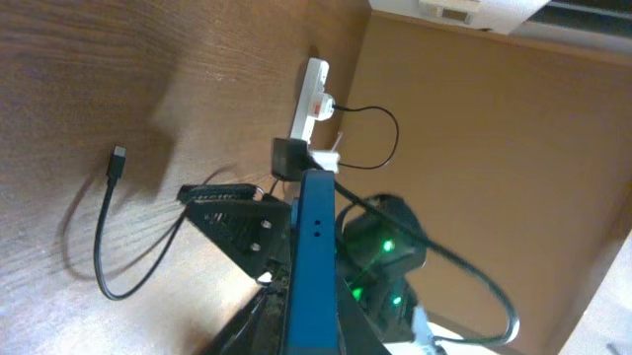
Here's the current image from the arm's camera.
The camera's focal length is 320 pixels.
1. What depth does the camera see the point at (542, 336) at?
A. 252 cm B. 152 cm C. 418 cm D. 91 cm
D. 91 cm
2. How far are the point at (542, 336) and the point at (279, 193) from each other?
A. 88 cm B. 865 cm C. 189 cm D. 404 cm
A. 88 cm
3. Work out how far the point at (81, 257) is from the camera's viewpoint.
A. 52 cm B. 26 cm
B. 26 cm
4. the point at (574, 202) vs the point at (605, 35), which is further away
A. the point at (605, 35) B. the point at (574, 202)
B. the point at (574, 202)
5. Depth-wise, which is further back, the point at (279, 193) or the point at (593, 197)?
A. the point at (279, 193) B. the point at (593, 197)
B. the point at (593, 197)
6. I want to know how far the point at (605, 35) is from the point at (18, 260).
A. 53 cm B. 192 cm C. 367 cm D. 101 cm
D. 101 cm
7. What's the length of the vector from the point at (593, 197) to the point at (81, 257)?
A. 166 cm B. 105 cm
B. 105 cm
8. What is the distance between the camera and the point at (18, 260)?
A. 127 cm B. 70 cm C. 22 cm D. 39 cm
C. 22 cm
